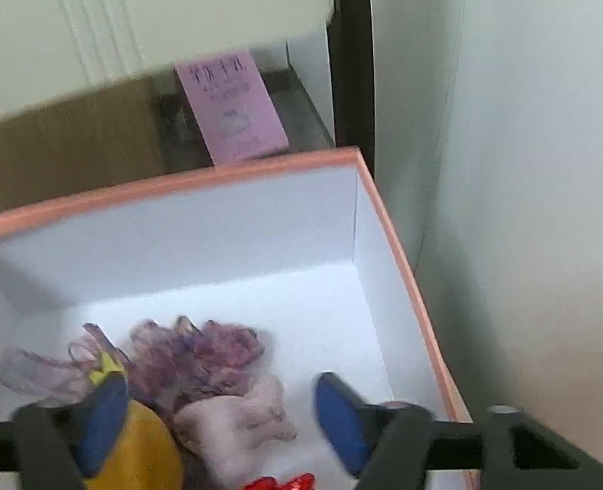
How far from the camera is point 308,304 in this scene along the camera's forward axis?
1.207ft

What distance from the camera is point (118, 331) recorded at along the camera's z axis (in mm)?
360

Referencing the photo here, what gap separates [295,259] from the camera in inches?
15.03

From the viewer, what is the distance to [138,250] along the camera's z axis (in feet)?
1.14

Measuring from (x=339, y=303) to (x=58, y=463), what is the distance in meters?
0.31

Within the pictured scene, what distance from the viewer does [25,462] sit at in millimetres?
65

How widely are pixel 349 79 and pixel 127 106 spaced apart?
1.649ft

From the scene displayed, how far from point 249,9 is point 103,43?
9.4 centimetres

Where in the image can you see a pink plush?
[239,426]

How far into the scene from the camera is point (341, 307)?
0.37 metres

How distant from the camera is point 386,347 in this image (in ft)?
1.06

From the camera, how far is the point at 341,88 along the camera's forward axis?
0.36 metres

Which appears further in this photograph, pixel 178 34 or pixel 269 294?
pixel 269 294

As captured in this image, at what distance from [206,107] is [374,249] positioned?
69.1 cm

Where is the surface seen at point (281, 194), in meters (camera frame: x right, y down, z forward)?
(-0.013, -0.034, 0.334)

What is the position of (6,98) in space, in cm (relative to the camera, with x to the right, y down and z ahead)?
(-18.9, -10.1, 27.7)

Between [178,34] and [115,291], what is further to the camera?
[115,291]
